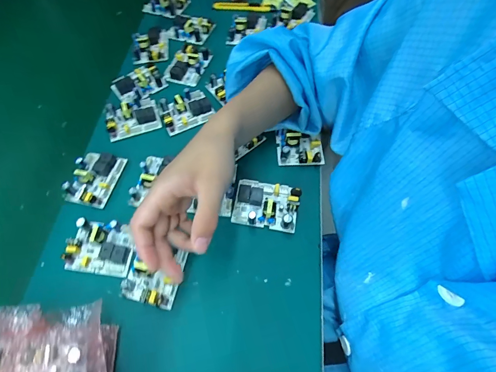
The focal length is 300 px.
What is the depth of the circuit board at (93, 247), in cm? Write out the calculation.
Edges: (63, 251), (134, 251)
Physical span ~ 8.8 cm
Apparent span = 134 - 63 = 71 px
Depth = focal length * physical span / apparent span = 300 * 8.8 / 71 = 37.2 cm
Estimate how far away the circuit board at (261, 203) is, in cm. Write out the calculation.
Edges: (235, 199), (297, 210)
Physical span ~ 8.1 cm
Apparent span = sqrt((297 - 235)**2 + (210 - 199)**2) = 63 px
Depth = focal length * physical span / apparent span = 300 * 8.1 / 63 = 38.6 cm
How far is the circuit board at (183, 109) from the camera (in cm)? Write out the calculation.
Edges: (161, 121), (210, 101)
Physical span ~ 8.3 cm
Apparent span = sqrt((210 - 161)**2 + (121 - 101)**2) = 53 px
Depth = focal length * physical span / apparent span = 300 * 8.3 / 53 = 47.0 cm
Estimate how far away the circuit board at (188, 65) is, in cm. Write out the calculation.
Edges: (199, 46), (177, 83)
Physical span ~ 7.4 cm
Apparent span = sqrt((199 - 177)**2 + (83 - 46)**2) = 43 px
Depth = focal length * physical span / apparent span = 300 * 7.4 / 43 = 51.6 cm
